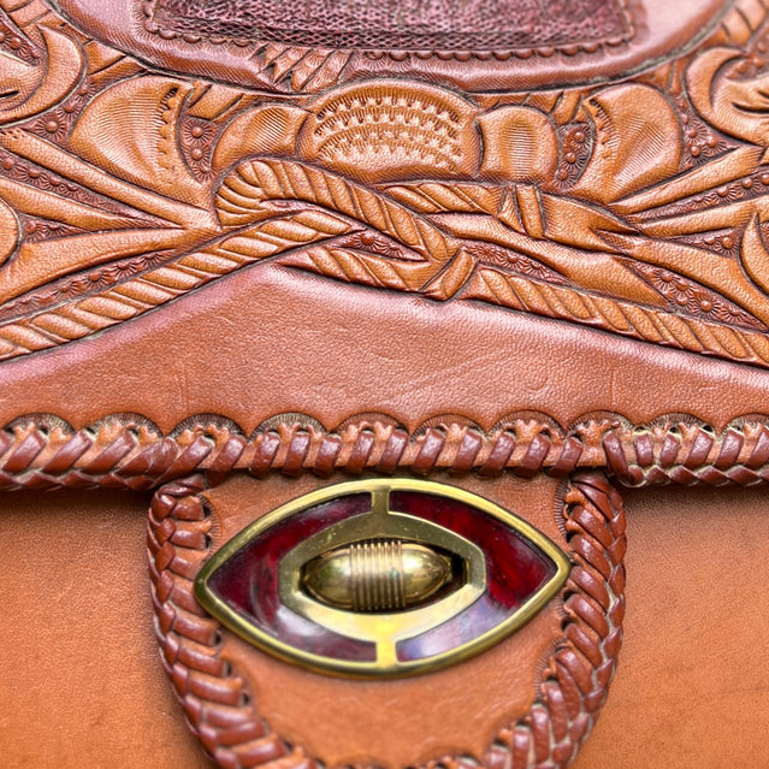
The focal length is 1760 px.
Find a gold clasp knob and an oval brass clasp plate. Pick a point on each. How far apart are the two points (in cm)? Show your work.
Gold clasp knob: at (377, 575), depth ≈ 23.1 cm
Oval brass clasp plate: at (383, 579), depth ≈ 23.1 cm
Offset across the image ≈ 0.1 cm
Depth offset = 23.1 - 23.1 = 0.0 cm
Distance = √(offset across the image² + depth offset²) = √(0.1² + 0.0²) = 0.1 cm
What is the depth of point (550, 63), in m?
0.248
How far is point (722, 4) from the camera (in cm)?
25.6
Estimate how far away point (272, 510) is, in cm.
22.9
